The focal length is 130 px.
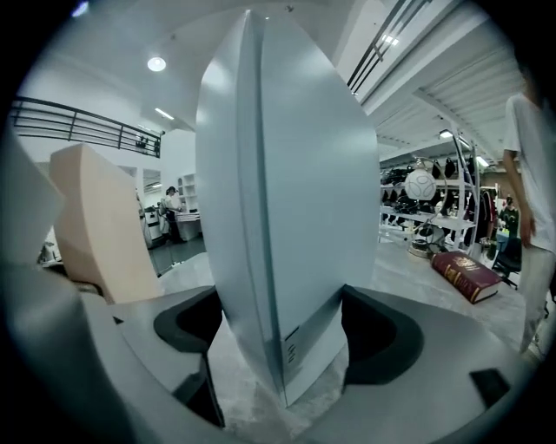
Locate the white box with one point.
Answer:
[295, 200]

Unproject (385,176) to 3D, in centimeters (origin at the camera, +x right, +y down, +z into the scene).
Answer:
(167.3, -75.6, 171.6)

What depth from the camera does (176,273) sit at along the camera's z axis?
38.8cm

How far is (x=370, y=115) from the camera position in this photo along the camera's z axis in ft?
5.126

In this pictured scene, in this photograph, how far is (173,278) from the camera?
356 mm

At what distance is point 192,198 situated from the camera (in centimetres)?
339.8

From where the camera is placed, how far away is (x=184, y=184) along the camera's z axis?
3.250m

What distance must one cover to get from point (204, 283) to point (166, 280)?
153mm

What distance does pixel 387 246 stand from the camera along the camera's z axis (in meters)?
0.535

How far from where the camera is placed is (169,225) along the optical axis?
298.0cm

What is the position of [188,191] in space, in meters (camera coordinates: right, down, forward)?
(-2.686, -0.943, 3.319)

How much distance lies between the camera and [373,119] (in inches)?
67.26
